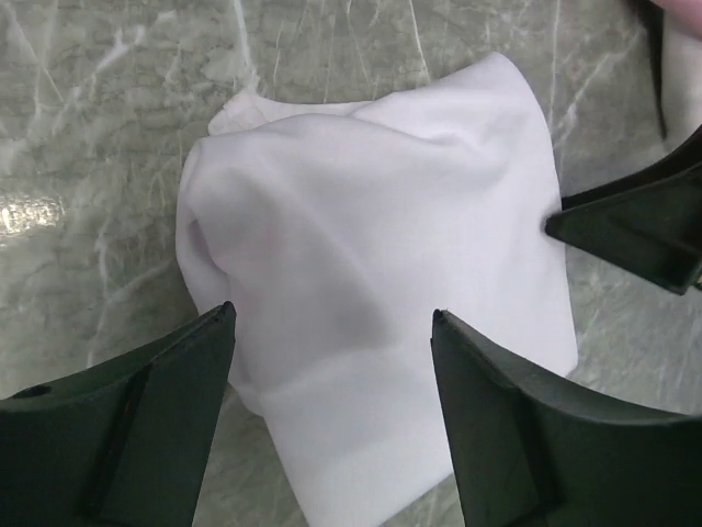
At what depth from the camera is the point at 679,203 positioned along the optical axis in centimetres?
22.9

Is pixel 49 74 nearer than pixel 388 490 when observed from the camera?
Yes

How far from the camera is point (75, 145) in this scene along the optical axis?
0.549ft

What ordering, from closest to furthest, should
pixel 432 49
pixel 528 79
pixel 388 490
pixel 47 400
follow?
1. pixel 47 400
2. pixel 388 490
3. pixel 432 49
4. pixel 528 79

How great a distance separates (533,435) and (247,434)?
0.173 m

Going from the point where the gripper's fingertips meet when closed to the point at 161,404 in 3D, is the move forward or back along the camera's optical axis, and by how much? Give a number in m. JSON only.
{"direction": "back", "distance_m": 0.056}

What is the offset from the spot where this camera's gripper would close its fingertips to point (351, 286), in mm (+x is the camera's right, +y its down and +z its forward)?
(7, -9, 48)

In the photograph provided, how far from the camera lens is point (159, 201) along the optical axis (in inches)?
7.27

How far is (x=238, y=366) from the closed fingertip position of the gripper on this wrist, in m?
0.061

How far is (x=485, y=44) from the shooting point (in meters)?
0.284

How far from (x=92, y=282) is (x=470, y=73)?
0.220 m

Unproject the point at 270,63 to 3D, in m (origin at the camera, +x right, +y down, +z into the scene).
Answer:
(-0.038, -0.099, 0.207)

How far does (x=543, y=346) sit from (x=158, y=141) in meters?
0.262

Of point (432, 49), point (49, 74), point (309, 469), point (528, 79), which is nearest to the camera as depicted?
point (49, 74)

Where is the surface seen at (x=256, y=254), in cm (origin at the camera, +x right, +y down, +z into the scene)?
(-3.7, -0.5, 17.2)

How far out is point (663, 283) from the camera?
0.772ft

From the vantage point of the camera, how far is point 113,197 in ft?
0.576

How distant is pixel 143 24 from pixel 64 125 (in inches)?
2.13

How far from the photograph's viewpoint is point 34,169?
161 mm

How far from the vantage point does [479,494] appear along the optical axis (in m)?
0.095

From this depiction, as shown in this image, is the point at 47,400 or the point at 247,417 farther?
the point at 247,417

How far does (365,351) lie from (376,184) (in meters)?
0.080

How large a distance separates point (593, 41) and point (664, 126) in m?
0.141

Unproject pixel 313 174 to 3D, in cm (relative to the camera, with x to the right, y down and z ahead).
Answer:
(-1.5, -3.8, 17.9)

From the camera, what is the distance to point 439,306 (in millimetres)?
238

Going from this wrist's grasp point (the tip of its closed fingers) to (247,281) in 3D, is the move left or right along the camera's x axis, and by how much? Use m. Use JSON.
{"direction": "left", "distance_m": 0.035}
